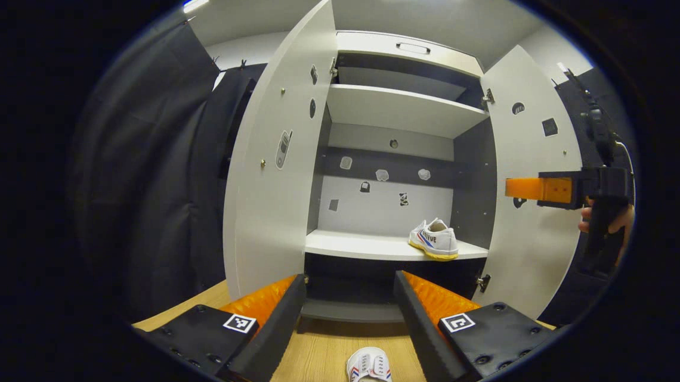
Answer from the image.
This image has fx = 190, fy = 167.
**Question:** Camera distance of point (x=189, y=227) in centimeters?
**Answer:** 66.6 centimetres

**Question:** depth from camera for point (x=420, y=109)
[centimeters]
**Answer:** 49.2 centimetres

**Question:** How far away from the viewer does point (x=359, y=250) sit in centimeters?
**Answer:** 42.1 centimetres

**Question:** Need the closer of point (x=246, y=134) and point (x=362, y=88) to the camera.
**Answer:** point (x=246, y=134)

**Question:** distance from camera to point (x=464, y=279) in centimeters?
**Answer:** 43.3 centimetres

**Question:** In this picture, how far from the camera is point (x=481, y=196) in centimeters?
**Answer:** 45.3 centimetres

